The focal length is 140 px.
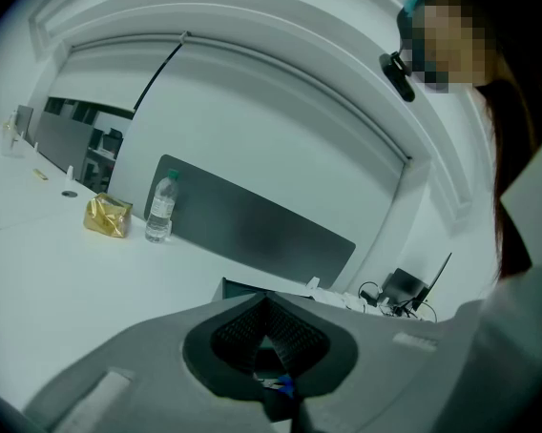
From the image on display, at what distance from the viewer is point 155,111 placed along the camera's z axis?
562 millimetres

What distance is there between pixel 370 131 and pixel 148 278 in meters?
1.296

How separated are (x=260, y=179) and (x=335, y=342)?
72.8cm

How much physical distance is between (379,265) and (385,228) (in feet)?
0.883

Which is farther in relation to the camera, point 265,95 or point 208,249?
point 265,95

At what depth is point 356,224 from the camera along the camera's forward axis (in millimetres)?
860

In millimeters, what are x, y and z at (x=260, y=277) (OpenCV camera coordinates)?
(-39, 216, 486)

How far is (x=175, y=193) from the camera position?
1.204 ft

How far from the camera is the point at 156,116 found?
1.872ft

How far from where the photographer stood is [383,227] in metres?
0.890

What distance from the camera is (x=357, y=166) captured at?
799 millimetres

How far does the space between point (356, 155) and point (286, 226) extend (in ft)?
2.275

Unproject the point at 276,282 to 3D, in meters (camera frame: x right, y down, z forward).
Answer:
(0.020, 0.245, 0.498)

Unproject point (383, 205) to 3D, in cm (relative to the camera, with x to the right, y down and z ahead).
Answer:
(79.7, -8.4, 87.7)

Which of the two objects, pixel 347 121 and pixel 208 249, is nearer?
pixel 208 249

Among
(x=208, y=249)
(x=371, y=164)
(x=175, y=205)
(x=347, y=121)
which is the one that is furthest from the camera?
(x=371, y=164)

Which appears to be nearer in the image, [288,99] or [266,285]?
[266,285]

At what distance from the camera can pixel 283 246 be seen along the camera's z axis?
514 mm

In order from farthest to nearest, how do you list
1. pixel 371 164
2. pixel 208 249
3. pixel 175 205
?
1. pixel 371 164
2. pixel 208 249
3. pixel 175 205

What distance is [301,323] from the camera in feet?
0.199

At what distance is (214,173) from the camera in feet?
2.231

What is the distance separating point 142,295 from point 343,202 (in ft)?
3.129

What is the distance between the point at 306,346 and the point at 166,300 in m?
0.299
